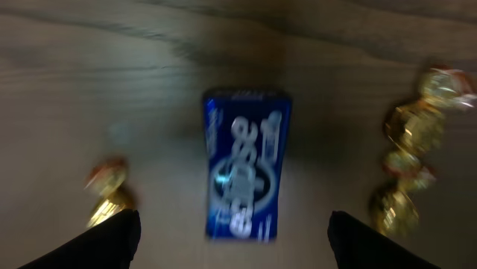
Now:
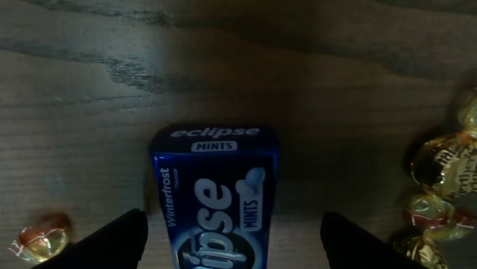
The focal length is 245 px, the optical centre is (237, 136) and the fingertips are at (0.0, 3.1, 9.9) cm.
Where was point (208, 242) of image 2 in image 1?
[238, 168]
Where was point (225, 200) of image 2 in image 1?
[252, 135]
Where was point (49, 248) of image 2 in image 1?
[114, 179]
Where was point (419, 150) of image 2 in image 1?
[393, 115]
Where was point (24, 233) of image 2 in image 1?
[96, 167]
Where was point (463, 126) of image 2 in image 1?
[421, 95]
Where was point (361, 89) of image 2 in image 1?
[348, 67]
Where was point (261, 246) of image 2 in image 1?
[276, 176]
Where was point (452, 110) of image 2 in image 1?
[416, 86]
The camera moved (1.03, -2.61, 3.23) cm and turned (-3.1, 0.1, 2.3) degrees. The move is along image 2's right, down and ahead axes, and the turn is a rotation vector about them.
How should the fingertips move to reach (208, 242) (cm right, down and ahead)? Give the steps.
Same point in image 1: (238, 168)
Lens distortion: small
With the camera's turn undone = (238, 168) rotated by (3.1, -0.1, -2.3) degrees = (239, 155)
Disparity in y = 155 - 242 = -87 px
Pixels from centre = 155 - 136 = 19 px
Depth = (focal length * move down - pixels from centre * move ahead) / disparity = (245 * (-2.61) - 19 * 3.23) / (-87) = (-639.45 - 61.37) / (-87) = -700.82 / (-87) = 8.1 cm
Right of the camera = (x - centre x) * depth / focal length = (208 - 237) * 8.1 / 245 = -1.0 cm
Down from the camera = (y - centre y) * depth / focal length = (242 - 136) * 8.1 / 245 = 3.5 cm
Offset = (right, down, depth) - fingertips = (-1.0, 3.5, 8.1) - (0.0, 3.1, 9.9) = (-1.0, 0.4, -1.8) cm
Between the fingers? yes
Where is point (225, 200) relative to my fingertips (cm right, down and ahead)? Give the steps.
Same point in image 1: (252, 135)
Lens distortion: small
With the camera's turn undone = (252, 135) rotated by (3.1, -0.1, -2.3) degrees = (251, 121)
Disparity in y = 121 - 200 = -79 px
Pixels from centre = 121 - 136 = -15 px
Depth = (focal length * move down - pixels from centre * move ahead) / disparity = (245 * (-2.61) - (-15) * 3.23) / (-79) = (-639.45 - (-48.45)) / (-79) = -591 / (-79) = 7.5 cm
Right of the camera = (x - centre x) * depth / focal length = (225 - 237) * 7.5 / 245 = -0.4 cm
Down from the camera = (y - centre y) * depth / focal length = (200 - 136) * 7.5 / 245 = 2.0 cm
Offset = (right, down, depth) - fingertips = (-0.4, 2.0, 7.5) - (0.0, 3.1, 9.9) = (-0.4, -1.1, -2.4) cm
Between the fingers? no
